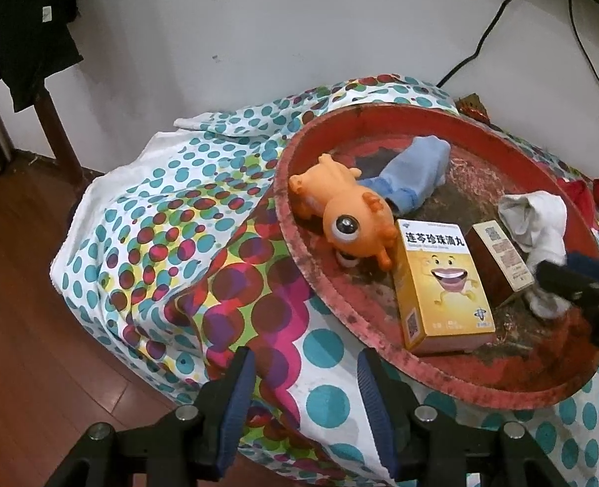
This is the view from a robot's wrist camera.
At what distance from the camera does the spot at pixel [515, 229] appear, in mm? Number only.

231

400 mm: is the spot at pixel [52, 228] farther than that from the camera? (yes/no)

yes

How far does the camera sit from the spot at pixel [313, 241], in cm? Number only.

21.8

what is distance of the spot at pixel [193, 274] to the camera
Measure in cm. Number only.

30.4

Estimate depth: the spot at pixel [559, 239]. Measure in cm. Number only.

18.4

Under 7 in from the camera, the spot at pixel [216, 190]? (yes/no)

no

